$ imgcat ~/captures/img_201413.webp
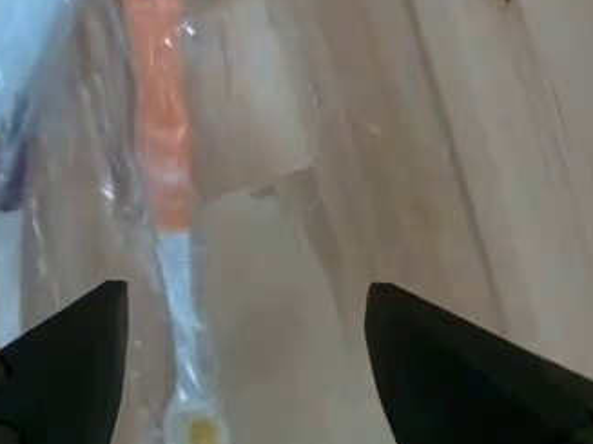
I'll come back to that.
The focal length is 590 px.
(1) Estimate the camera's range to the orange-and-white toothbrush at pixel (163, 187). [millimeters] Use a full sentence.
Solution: The distance between the lens and the orange-and-white toothbrush at pixel (163, 187) is 124 mm.
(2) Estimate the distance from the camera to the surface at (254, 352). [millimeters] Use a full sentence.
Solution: The surface at (254, 352) has a depth from the camera of 134 mm.
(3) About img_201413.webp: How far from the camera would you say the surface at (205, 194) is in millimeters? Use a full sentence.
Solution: Along the camera's viewing axis, the surface at (205, 194) is 128 mm out.
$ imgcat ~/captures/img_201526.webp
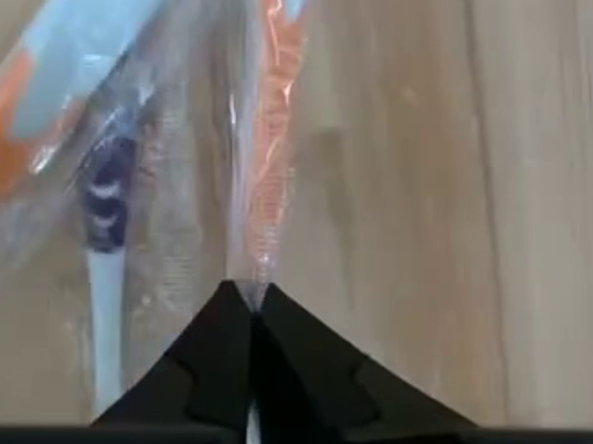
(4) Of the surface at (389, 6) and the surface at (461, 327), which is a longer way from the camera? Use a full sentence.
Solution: Between the surface at (389, 6) and the surface at (461, 327), the more distant from the lens is the surface at (461, 327).
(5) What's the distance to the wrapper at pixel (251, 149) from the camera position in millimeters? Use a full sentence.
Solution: The distance from the camera to the wrapper at pixel (251, 149) is 118 mm.
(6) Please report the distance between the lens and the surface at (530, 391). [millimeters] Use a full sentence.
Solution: In this image, the depth of the surface at (530, 391) is roughly 162 mm.
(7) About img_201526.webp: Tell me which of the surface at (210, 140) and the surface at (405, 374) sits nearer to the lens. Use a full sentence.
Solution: Between the surface at (210, 140) and the surface at (405, 374), the one that comes first in depth is the surface at (210, 140).
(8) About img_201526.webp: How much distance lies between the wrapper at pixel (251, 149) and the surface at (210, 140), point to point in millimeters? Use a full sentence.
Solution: The estimated distance from the surface at (210, 140) to the wrapper at pixel (251, 149) is 8 mm.
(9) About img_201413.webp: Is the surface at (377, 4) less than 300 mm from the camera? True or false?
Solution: True.
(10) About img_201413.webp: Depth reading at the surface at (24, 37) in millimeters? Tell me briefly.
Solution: The depth at the surface at (24, 37) is 101 mm.
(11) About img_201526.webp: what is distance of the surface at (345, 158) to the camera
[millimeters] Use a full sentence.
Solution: The distance from the camera to the surface at (345, 158) is 126 mm.
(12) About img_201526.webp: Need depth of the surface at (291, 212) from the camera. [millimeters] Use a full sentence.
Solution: From the lens, the surface at (291, 212) is about 123 mm away.
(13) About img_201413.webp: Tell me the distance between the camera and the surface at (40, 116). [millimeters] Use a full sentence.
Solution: The surface at (40, 116) has a depth from the camera of 110 mm.
